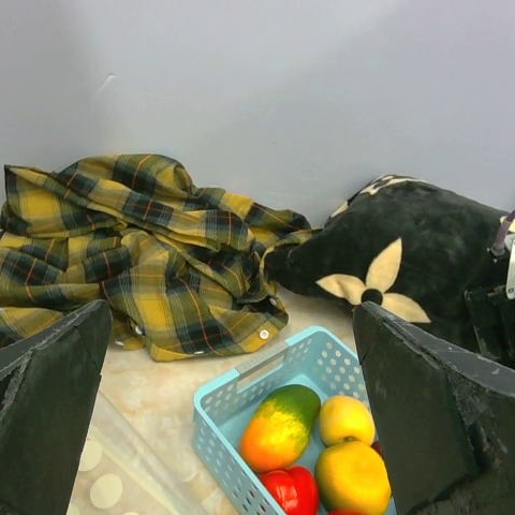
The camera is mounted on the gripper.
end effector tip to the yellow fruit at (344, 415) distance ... 372 millimetres
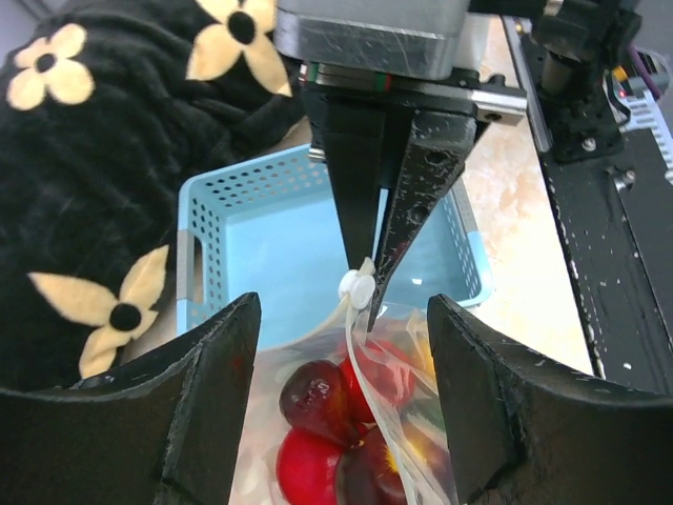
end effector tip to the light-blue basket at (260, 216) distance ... 391 millimetres
